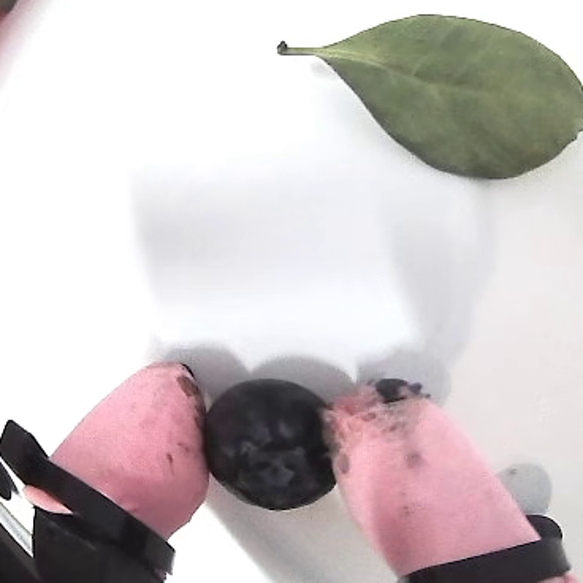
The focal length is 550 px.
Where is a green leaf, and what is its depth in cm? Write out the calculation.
Pixel: (461, 94)
Opposite edges: (393, 137), (481, 21)
Size in pixels = √((481 - 393)² + (137 - 21)²) = 146 px
Real size ≈ 3.2 cm
Distance = focal length × real size / size in pixels = 550 × 3.2 / 146 = 12.1 cm
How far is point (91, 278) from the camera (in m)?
0.119
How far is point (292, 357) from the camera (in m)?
0.120
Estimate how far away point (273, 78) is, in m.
0.122
